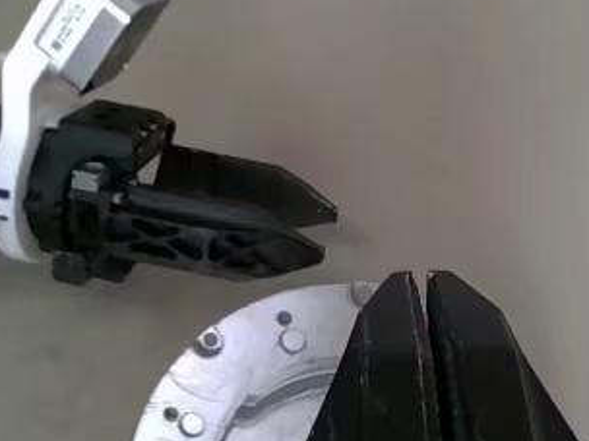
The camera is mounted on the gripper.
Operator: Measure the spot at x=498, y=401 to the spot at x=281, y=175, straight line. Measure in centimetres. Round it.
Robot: 23
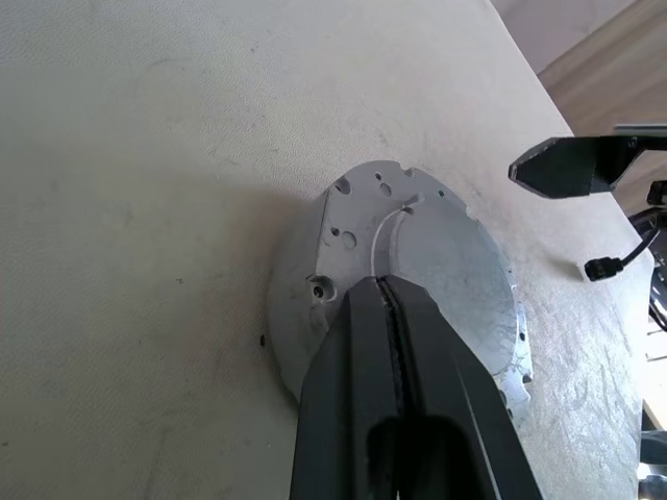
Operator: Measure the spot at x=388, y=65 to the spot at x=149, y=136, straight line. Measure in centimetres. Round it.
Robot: 17
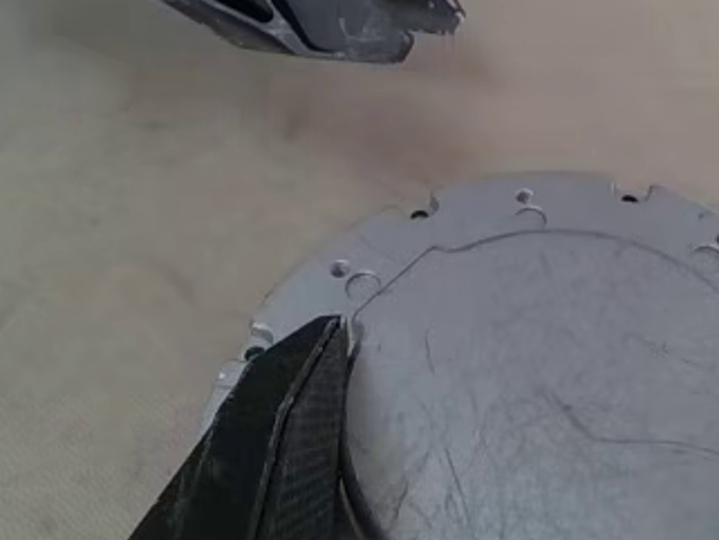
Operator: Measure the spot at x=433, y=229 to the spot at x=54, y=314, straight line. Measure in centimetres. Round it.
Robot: 8
